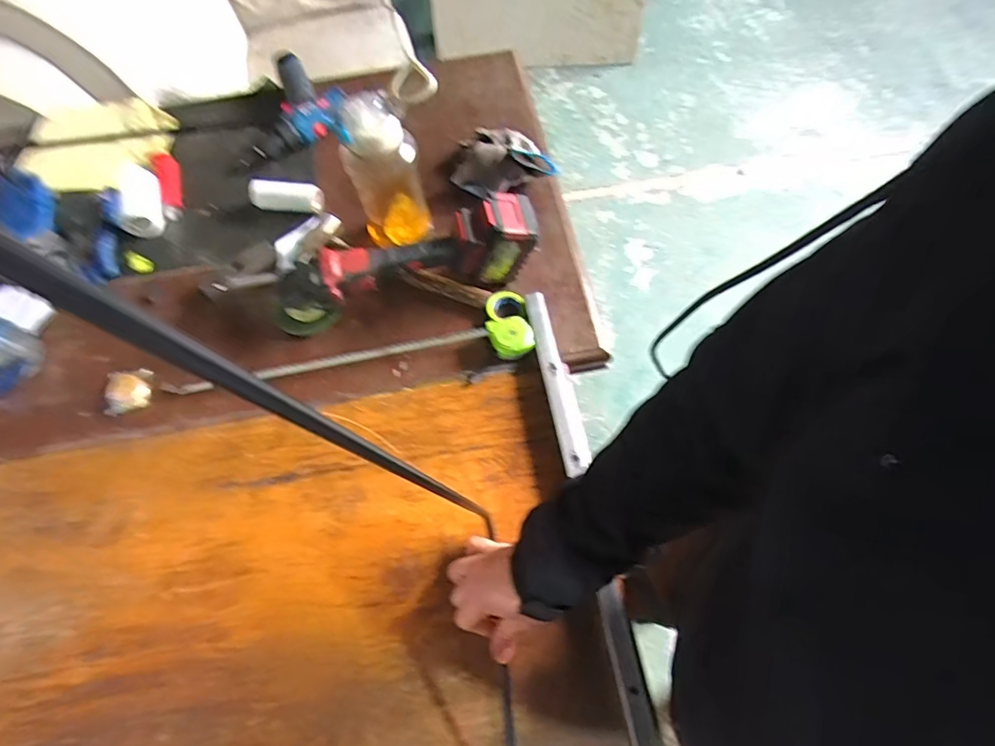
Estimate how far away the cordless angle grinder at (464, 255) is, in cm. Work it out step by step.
Edge pixels: (277, 309), (538, 227)
Real size ≈ 39.2 cm
Size in the image = √((538 - 277)² + (309 - 227)²) = 274 px
Focal length ≈ 520 px
Depth = focal length · real size / size in the image = 520 · 39.2 / 274 = 74.4 cm
